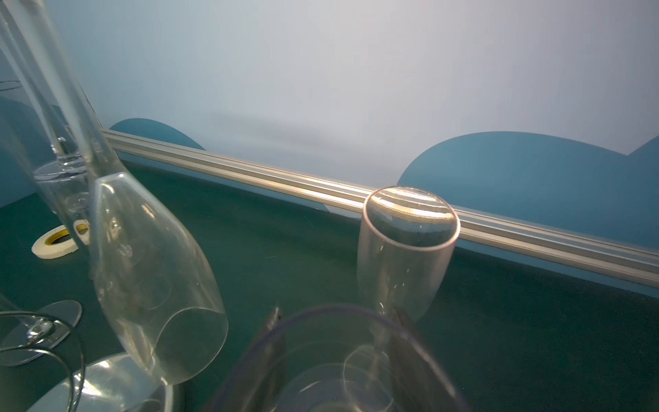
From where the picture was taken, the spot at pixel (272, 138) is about 434 millimetres away.
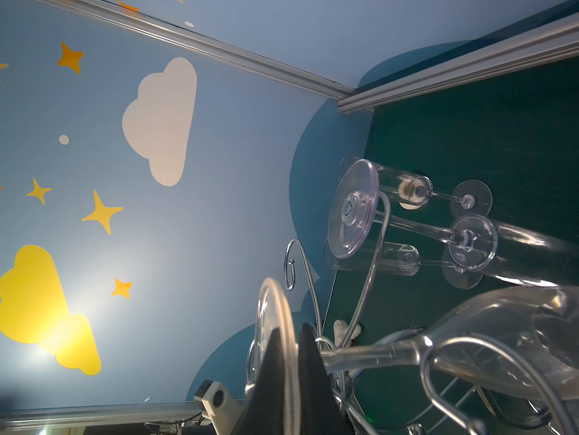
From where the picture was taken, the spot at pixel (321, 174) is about 776 millimetres away.
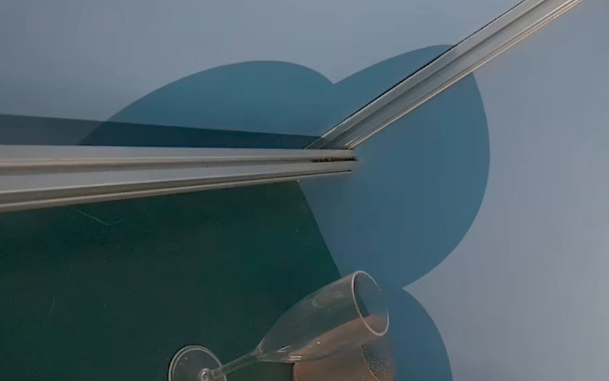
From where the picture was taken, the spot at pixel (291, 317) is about 387 millimetres away.
